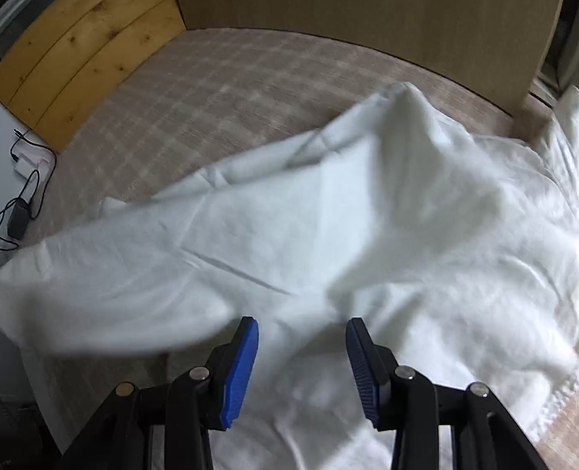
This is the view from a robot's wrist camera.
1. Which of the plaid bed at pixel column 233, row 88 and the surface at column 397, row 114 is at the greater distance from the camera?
It's the plaid bed at pixel column 233, row 88.
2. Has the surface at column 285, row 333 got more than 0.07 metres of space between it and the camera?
Yes
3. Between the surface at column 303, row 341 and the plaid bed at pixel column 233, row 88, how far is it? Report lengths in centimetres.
Approximately 20.6 centimetres.
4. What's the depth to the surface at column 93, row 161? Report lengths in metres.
Its depth is about 0.231 metres.
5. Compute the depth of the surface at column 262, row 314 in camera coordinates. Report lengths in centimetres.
That's 12.3 centimetres.
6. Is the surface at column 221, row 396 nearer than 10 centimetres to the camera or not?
Yes
